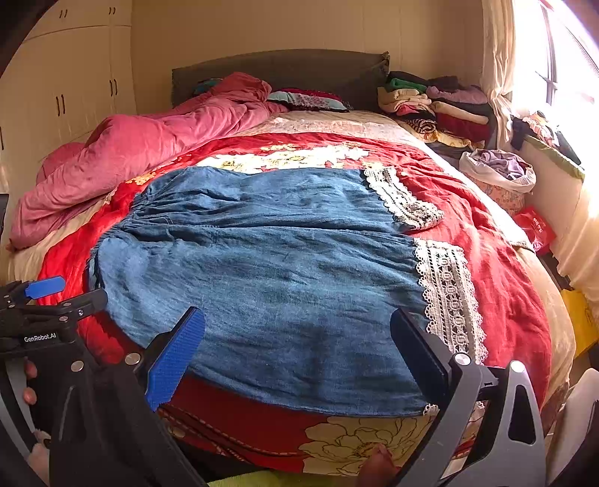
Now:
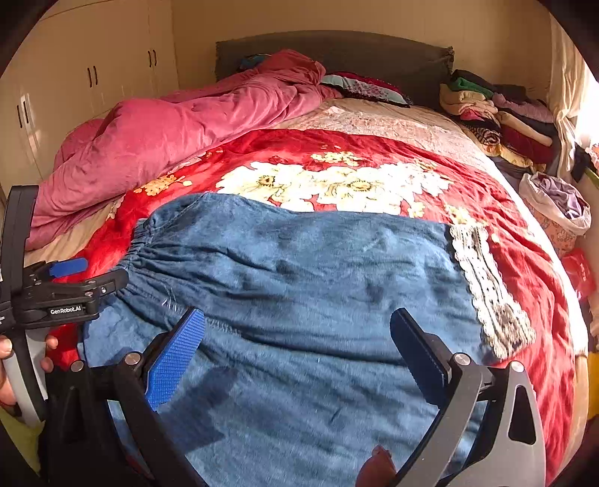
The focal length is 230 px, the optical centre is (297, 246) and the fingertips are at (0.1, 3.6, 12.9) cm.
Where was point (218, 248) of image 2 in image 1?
[201, 189]
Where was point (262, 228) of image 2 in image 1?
[228, 183]
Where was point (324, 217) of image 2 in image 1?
[269, 173]
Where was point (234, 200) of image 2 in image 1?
[209, 169]
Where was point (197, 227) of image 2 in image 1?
[185, 183]
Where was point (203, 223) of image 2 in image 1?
[189, 180]
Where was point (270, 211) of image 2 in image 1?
[233, 174]
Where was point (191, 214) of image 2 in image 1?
[179, 179]
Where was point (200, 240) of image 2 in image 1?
[189, 188]
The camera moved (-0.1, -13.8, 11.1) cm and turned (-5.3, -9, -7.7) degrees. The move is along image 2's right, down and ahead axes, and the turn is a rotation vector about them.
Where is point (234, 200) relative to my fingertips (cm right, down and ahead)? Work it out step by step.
In image 1: (209, 169)
Lens distortion: too large to triangulate
Estimated depth: about 28.2 cm
Right of the camera: about -7.9 cm
Down from the camera: about -5.9 cm
Offset = (right, down, depth) - fingertips = (-7.9, -5.9, 28.2) - (0.1, 3.6, 12.9) = (-8.0, -9.5, 15.3) cm
Is that point where the fingertips would close? no
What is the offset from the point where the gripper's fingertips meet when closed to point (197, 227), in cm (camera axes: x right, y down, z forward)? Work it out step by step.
In image 1: (185, 183)
Lens distortion: too large to triangulate
Estimated depth: about 24.9 cm
Right of the camera: about -11.6 cm
Down from the camera: about -2.2 cm
Offset = (right, down, depth) - fingertips = (-11.6, -2.2, 24.9) - (0.1, 3.6, 12.9) = (-11.7, -5.8, 12.0) cm
Is that point where the fingertips would close? no
